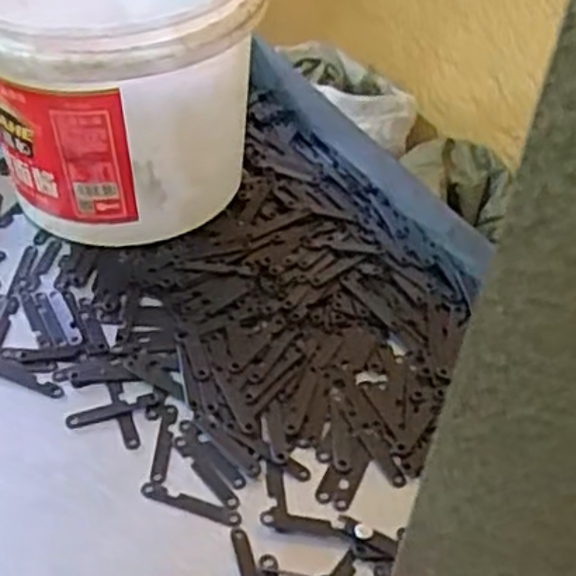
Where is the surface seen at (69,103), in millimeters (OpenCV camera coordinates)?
(-124, -104, 490)

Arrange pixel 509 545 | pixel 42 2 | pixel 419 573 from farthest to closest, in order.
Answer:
pixel 42 2 → pixel 419 573 → pixel 509 545

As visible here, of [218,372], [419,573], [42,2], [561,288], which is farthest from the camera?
[42,2]

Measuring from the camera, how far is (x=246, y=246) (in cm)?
57.2

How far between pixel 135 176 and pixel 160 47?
0.296 ft

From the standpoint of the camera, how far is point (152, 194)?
0.546 m

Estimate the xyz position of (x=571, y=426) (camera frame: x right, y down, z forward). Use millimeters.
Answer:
(28, 14, 93)

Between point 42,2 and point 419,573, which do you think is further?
point 42,2

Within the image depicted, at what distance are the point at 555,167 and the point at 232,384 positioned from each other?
414 millimetres

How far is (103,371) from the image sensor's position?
1.606 ft

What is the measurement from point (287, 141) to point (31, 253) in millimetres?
218

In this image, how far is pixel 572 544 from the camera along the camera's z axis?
0.098 metres

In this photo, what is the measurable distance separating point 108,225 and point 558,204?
49.9cm

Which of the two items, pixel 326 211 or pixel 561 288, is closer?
pixel 561 288

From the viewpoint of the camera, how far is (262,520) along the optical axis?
0.424 meters

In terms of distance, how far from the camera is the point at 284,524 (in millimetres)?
422

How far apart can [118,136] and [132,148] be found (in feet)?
0.039

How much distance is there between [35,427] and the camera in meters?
0.455

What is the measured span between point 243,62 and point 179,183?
0.082 metres

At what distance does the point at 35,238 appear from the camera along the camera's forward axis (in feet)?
1.877

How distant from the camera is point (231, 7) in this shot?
491 millimetres

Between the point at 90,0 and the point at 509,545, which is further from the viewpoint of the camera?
the point at 90,0

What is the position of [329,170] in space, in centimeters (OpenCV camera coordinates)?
(2.8, -8.4, 64.2)
